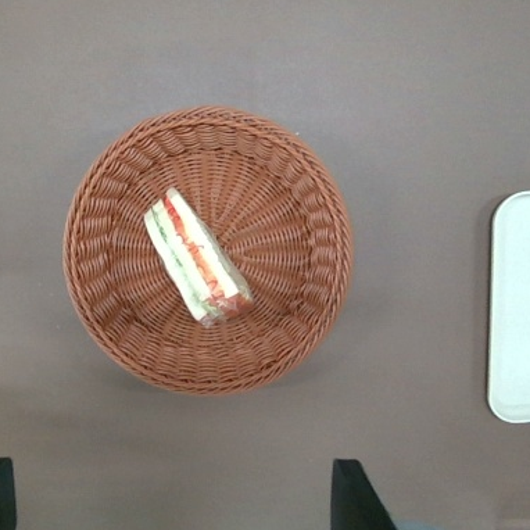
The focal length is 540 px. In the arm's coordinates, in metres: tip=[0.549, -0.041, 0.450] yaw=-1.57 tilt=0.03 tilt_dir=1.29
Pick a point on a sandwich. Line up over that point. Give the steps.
Sandwich: pixel (193, 258)
Spot straight below the gripper: (212, 295)
Offset right in the picture: about -0.018 m
Offset up in the picture: about 0.031 m
Picture right, in the arm's axes = (cos(yaw), sin(yaw)) = (cos(-1.57), sin(-1.57)) = (0.001, -1.000)
Picture up, in the arm's axes = (-sin(yaw), cos(yaw)) = (1.000, 0.001)
Move = offset right * picture right + offset up * picture up = -0.018 * (0.001, -1.000) + 0.031 * (1.000, 0.001) = (0.031, 0.018) m
Goal = tip + move = (0.549, -0.041) + (0.031, 0.018) = (0.580, -0.023) m
Distance to move = sqrt(0.031^2 + 0.018^2) = 0.036 m
Lined up to begin with (within 0.02 m)? 0.036 >= 0.02, so no
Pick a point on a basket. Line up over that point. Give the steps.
Basket: pixel (298, 176)
Spot straight below the gripper: (212, 295)
Offset right in the picture: about 0.086 m
Offset up in the picture: about 0.108 m
Picture right, in the arm's axes = (cos(yaw), sin(yaw)) = (cos(-1.57), sin(-1.57)) = (0.001, -1.000)
Picture up, in the arm's axes = (-sin(yaw), cos(yaw)) = (1.000, 0.001)
Move = offset right * picture right + offset up * picture up = 0.086 * (0.001, -1.000) + 0.108 * (1.000, 0.001) = (0.108, -0.086) m
Goal = tip + move = (0.549, -0.041) + (0.108, -0.086) = (0.657, -0.127) m
Distance to move = sqrt(0.108^2 + (-0.086)^2) = 0.138 m
Lined up to begin with (within 0.02 m)? 0.138 >= 0.02, so no
